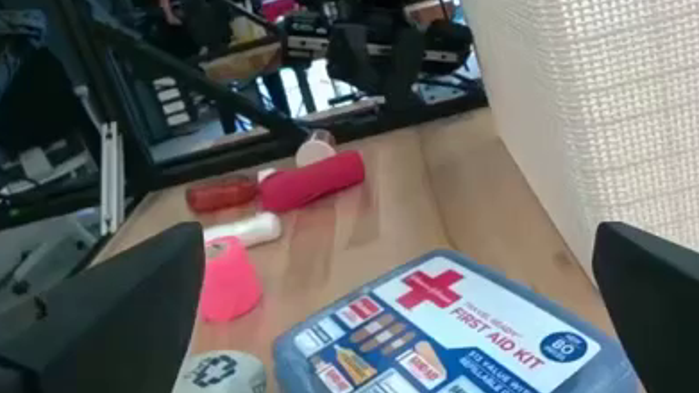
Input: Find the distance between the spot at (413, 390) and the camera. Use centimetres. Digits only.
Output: 27.8
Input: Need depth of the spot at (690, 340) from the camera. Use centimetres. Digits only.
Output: 8.3
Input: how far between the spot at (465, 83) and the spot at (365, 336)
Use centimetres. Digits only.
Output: 47.7
